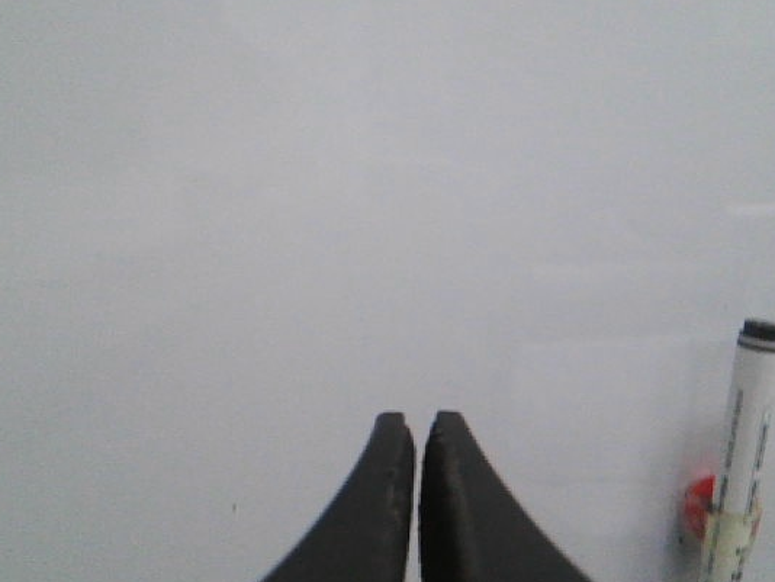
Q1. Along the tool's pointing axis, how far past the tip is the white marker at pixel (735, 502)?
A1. 0.117 m

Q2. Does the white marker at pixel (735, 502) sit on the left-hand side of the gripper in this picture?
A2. no

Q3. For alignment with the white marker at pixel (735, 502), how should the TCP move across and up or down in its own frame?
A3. 0.118 m to the right, 0.104 m down

